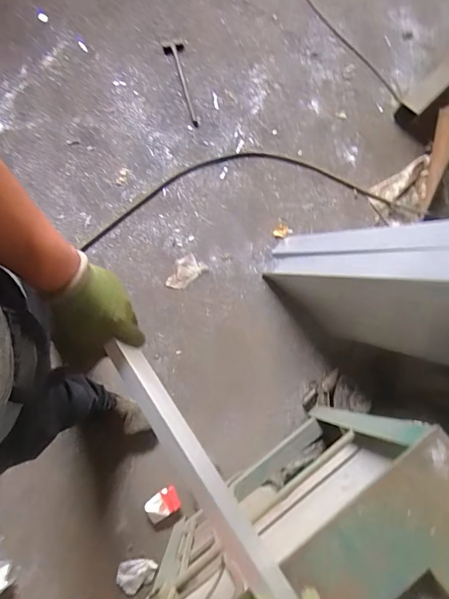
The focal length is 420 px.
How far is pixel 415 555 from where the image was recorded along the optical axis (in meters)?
0.593

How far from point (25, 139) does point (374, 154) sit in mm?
1391

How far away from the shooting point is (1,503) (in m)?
1.352

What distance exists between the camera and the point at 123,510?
133.7 centimetres

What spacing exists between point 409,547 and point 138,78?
180.3 cm

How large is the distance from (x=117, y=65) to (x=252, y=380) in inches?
53.99

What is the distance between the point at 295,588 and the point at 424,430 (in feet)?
0.995

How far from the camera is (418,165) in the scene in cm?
161.2

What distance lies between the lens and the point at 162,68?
67.51 inches

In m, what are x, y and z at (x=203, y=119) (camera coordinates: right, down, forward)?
(-0.082, -0.712, 1.649)

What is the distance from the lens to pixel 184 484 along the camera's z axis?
1.318 metres

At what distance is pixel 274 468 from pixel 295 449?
0.288ft

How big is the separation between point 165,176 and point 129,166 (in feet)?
0.506

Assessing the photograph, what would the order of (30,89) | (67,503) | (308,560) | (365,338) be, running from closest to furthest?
1. (308,560)
2. (365,338)
3. (67,503)
4. (30,89)

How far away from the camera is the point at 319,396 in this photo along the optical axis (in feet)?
4.552

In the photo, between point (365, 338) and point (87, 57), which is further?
point (87, 57)

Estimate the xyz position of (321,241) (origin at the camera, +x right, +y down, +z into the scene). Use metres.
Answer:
(0.296, -0.177, 1.275)

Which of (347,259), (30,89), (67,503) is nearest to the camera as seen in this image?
(347,259)

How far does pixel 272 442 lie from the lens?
1367 mm

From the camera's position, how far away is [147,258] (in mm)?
1539

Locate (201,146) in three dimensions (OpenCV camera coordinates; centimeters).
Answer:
(-8.9, -60.2, 163.7)

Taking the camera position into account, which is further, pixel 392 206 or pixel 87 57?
pixel 87 57

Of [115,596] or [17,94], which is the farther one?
[17,94]
